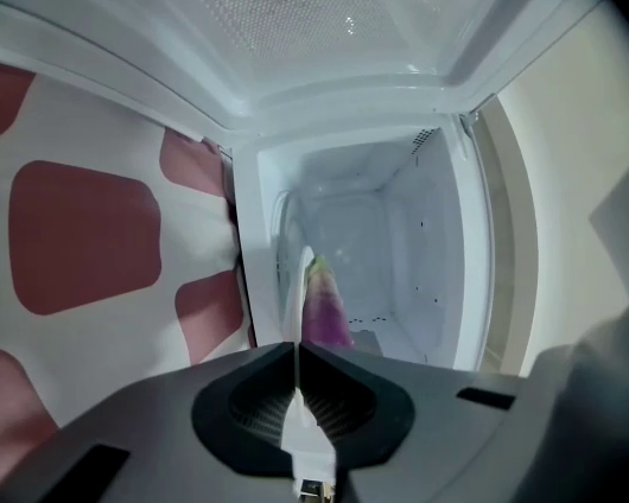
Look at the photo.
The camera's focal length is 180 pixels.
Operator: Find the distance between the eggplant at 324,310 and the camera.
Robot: 13.8 cm
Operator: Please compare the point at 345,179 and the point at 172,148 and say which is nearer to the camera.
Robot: the point at 172,148
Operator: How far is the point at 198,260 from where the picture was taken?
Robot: 12.6 cm
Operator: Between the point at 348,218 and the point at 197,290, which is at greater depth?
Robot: the point at 348,218
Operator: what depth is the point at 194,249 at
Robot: 12.2 cm
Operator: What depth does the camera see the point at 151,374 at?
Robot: 6.6 cm
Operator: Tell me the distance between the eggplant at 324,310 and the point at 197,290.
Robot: 10.2 cm
